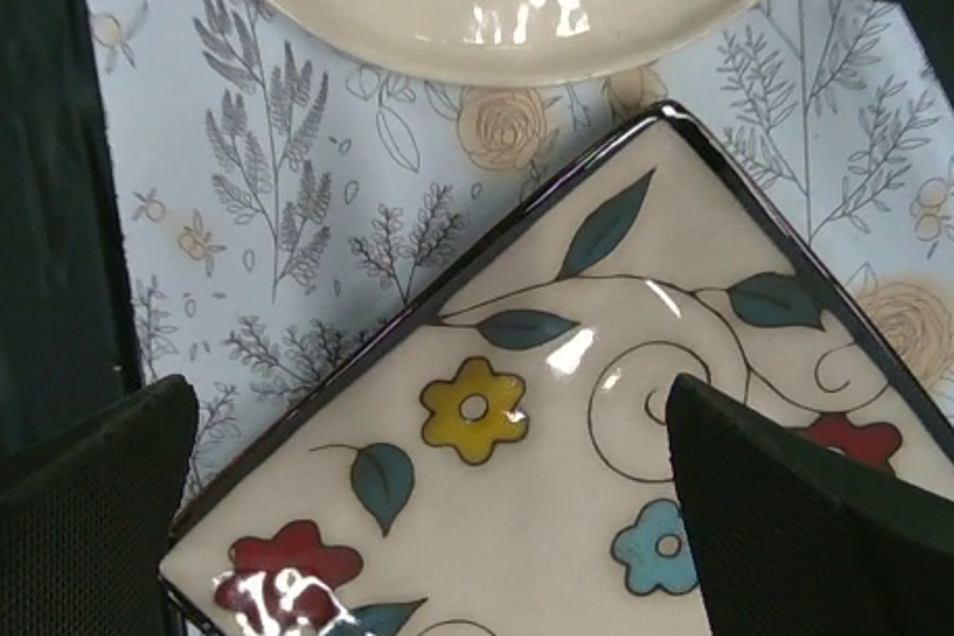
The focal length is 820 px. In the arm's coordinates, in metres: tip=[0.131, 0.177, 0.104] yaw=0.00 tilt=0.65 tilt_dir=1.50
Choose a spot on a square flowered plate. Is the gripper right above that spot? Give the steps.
Square flowered plate: at (445, 566)
Going straight down, the gripper lands at: (415, 273)
Offset right in the image: about 0.009 m
Offset up in the image: about -0.094 m
Image right, in the arm's axes = (cos(yaw), sin(yaw)) = (cos(0.00), sin(0.00)) = (1.000, 0.000)
Image up, in the arm's axes = (-sin(yaw), cos(yaw)) = (0.000, 1.000)
Move = offset right * image right + offset up * image up = 0.009 * (1.000, 0.000) + (-0.094) * (0.000, 1.000) = (0.009, -0.094) m
New position = tip + move = (0.131, 0.177) + (0.009, -0.094) = (0.140, 0.083) m
Length of the move = sqrt(0.009^2 + (-0.094)^2) = 0.094 m
Lined up (within 0.02 m)? 0.094 >= 0.02, so no
